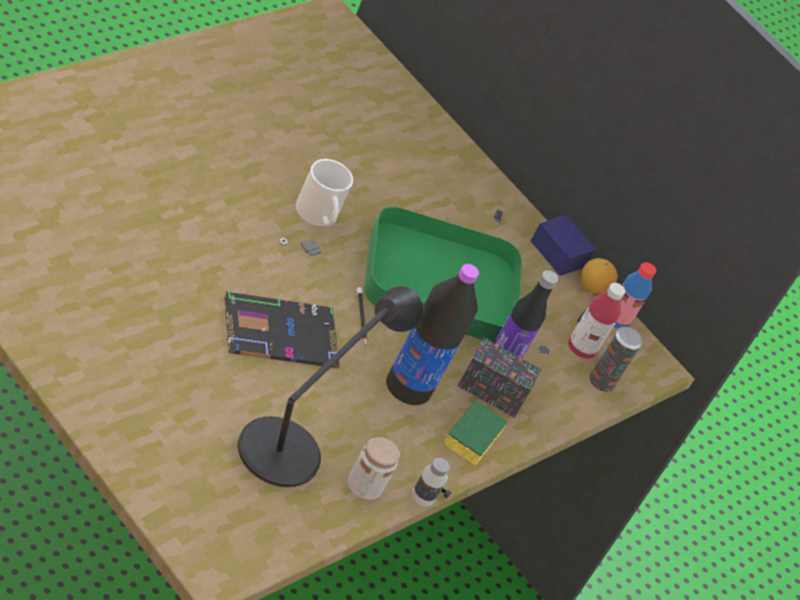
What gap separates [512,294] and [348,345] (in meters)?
0.64

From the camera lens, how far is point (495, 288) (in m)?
4.06

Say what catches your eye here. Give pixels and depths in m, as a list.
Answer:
- mug (324, 192): 3.957 m

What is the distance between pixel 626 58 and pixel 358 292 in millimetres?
715

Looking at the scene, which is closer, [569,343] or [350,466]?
[350,466]

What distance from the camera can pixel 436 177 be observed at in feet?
13.88

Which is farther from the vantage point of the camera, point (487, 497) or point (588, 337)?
point (487, 497)

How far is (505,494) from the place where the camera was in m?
4.76

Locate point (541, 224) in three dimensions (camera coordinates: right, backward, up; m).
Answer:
(0.277, -4.158, 0.148)

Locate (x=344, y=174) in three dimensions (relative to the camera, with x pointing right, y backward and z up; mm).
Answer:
(-105, -4014, 237)

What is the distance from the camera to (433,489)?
3.60 meters

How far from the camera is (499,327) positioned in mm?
3935

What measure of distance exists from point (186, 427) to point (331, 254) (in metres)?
0.55

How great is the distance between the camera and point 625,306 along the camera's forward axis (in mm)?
4067

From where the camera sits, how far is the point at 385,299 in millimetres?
3571

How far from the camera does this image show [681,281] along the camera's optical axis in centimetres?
418.4

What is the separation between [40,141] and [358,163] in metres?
0.64

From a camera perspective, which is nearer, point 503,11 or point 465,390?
point 465,390
